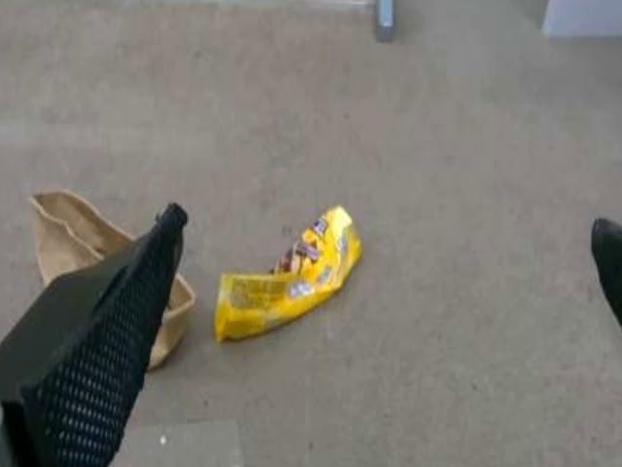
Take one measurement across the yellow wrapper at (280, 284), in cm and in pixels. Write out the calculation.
Real size ~ 18.8 cm
Opposite edges: (214, 325), (357, 237)
Apparent size = sqrt((357 - 214)**2 + (325 - 237)**2) = 168 px
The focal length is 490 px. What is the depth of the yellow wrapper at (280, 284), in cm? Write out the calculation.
Distance = focal length * real size / apparent size = 490 * 18.8 / 168 = 54.8 cm
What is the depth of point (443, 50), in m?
1.01
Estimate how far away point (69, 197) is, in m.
0.52
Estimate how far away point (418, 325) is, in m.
0.55
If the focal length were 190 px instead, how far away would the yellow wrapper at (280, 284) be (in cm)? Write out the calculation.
Distance = focal length * real size / apparent size = 190 * 18.8 / 168 = 21.3 cm
